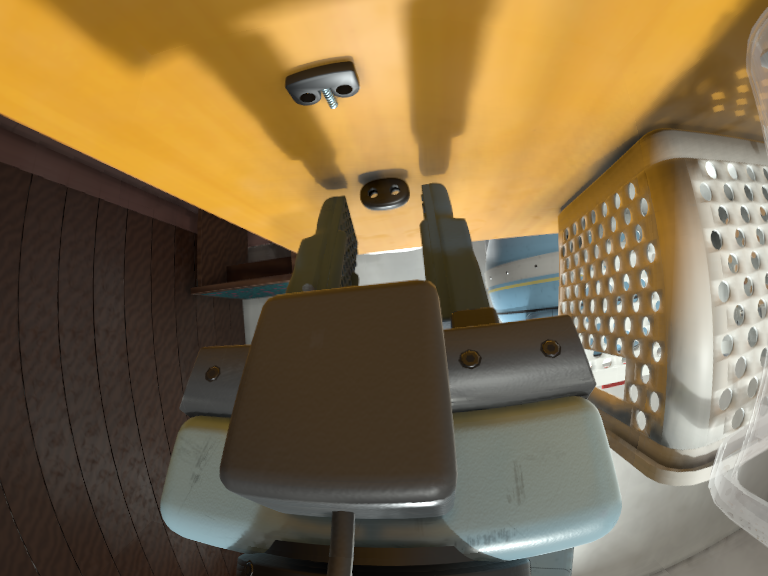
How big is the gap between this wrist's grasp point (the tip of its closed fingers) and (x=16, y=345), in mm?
1058

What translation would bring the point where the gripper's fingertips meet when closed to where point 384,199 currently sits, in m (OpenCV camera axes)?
(-0.002, -0.005, -0.010)

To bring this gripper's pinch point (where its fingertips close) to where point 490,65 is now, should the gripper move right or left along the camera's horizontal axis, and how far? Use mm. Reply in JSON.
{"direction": "right", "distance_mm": 26}

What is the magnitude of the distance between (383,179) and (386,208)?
1.3 centimetres

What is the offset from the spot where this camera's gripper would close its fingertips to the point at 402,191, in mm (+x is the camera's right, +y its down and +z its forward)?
(6, -8, -11)

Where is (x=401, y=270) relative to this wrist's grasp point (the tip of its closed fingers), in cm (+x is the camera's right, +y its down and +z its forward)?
(8.7, -5.5, 158.6)

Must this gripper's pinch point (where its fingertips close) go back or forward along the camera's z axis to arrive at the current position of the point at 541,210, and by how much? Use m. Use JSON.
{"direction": "forward", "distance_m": 0.058}

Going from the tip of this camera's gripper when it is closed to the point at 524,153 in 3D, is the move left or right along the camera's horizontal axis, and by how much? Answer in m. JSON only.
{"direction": "right", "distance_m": 0.057}

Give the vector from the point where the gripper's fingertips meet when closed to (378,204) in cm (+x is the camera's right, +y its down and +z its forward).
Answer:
(-0.4, -0.3, -1.0)

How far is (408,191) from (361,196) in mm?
21

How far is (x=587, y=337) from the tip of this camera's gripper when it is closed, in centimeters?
12.5

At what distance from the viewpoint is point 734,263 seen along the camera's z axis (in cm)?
17.4

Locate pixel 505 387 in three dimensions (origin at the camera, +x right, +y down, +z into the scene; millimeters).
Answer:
(24, 19, 63)

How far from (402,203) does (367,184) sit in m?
0.018

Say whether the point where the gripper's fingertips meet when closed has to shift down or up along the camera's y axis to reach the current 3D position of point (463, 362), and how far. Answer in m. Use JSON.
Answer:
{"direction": "down", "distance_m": 0.048}

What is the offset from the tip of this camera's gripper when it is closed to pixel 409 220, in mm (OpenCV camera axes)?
(15, -10, 62)

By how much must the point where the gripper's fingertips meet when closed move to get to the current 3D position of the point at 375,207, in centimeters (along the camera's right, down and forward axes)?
(-0.5, -0.1, -0.9)

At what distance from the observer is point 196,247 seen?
4.777 ft

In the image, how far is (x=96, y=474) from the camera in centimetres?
69.7

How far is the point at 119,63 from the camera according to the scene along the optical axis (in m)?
0.050
